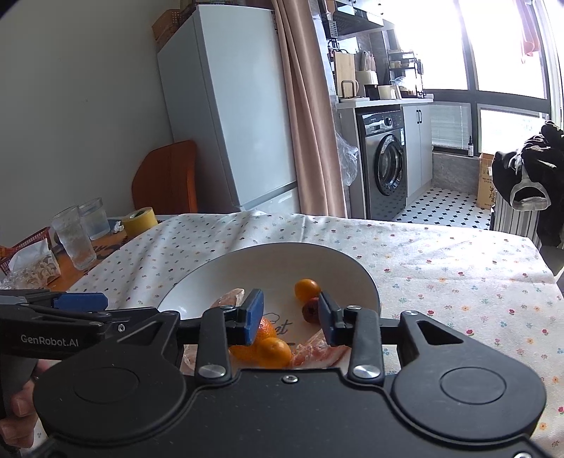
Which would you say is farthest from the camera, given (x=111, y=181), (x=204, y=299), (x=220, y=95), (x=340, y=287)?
(x=111, y=181)

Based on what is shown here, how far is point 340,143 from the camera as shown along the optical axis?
134.1 cm

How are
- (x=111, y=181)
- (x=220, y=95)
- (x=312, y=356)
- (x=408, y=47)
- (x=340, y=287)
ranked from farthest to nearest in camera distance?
(x=408, y=47) → (x=111, y=181) → (x=220, y=95) → (x=340, y=287) → (x=312, y=356)

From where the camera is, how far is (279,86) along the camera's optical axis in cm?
102.3

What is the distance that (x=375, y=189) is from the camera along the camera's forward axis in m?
1.65

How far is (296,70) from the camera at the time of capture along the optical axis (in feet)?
3.30

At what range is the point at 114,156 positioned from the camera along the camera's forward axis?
3.510 ft

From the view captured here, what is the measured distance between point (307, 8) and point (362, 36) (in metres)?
1.61

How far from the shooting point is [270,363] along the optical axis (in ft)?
0.55

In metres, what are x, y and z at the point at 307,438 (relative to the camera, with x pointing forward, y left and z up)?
(0.037, -0.003, -0.038)

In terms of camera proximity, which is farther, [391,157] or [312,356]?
[391,157]

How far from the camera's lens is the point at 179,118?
3.651ft

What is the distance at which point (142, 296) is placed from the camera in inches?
12.08

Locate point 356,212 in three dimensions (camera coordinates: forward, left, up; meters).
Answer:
(1.658, -0.431, 0.127)

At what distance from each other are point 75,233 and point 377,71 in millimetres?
2807

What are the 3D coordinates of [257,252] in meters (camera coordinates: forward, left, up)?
(0.303, 0.038, -0.023)

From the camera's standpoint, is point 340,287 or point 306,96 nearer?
point 340,287

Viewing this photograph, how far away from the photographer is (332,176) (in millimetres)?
1260

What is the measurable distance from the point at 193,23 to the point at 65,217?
0.86 metres

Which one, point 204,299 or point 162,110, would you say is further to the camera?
point 162,110

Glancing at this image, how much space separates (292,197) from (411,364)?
1167 millimetres

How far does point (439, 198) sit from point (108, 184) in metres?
2.50

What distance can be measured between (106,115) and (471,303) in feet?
4.88
